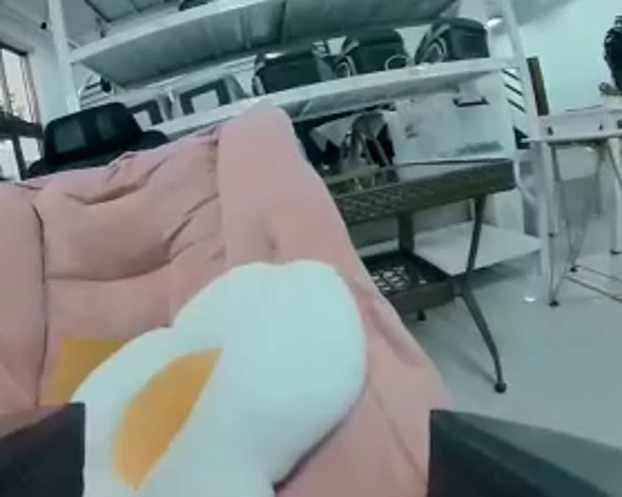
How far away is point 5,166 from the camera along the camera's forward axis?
4.461m

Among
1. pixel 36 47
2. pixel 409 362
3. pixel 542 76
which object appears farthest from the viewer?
pixel 36 47

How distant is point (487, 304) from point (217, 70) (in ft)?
5.270

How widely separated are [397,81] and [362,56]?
8.59 inches

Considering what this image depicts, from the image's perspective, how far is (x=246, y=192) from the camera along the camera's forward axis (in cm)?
49.4

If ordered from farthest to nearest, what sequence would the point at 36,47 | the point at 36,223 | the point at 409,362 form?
the point at 36,47 > the point at 36,223 > the point at 409,362

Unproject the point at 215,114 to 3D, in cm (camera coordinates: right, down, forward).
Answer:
(-36.5, -53.2, 123.4)

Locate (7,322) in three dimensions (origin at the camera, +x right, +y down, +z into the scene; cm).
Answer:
(-48.1, 12.2, 40.1)

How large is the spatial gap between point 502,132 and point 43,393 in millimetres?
2042

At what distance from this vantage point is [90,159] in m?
1.042

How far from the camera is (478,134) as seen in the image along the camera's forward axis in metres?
1.602

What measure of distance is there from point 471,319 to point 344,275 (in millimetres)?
1271

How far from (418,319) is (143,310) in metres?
1.257

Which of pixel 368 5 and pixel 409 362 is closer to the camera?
pixel 409 362

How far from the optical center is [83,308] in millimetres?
488

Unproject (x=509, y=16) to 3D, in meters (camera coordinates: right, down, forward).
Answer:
(0.947, -1.040, 1.302)

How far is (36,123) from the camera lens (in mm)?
5447

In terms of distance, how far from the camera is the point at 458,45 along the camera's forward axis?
1369 millimetres

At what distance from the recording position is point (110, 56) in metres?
1.197

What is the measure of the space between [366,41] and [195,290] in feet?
4.629

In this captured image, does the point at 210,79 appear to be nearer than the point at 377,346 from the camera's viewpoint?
No

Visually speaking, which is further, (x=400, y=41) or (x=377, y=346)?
(x=400, y=41)

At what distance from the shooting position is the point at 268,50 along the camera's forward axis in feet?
5.751
